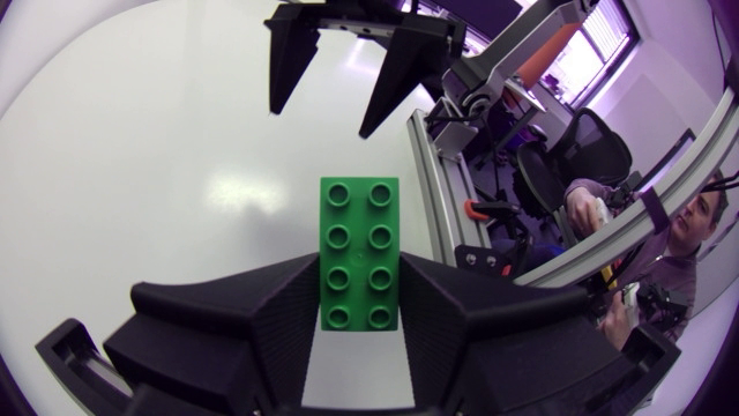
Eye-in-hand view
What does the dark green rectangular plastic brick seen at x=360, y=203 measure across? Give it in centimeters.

3.1 cm

